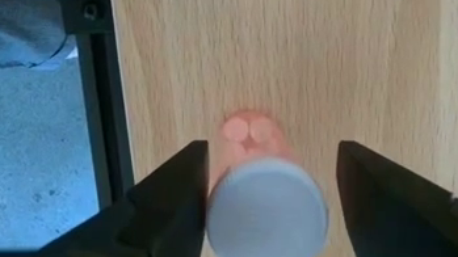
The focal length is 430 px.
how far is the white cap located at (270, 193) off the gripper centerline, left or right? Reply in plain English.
For the white cap located at (270, 193): 4 mm to the left.
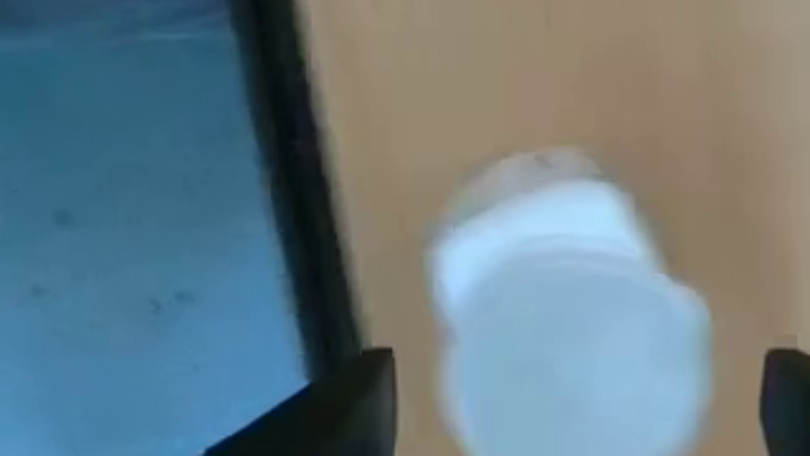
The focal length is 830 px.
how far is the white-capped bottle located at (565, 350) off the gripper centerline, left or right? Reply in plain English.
For the white-capped bottle located at (565, 350): 3 mm to the left.
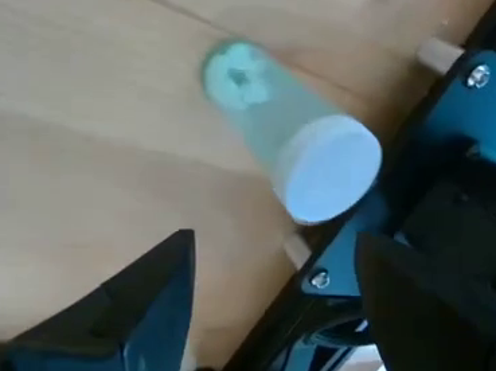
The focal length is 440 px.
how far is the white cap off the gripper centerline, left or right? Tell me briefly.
For the white cap: 10 mm to the right.
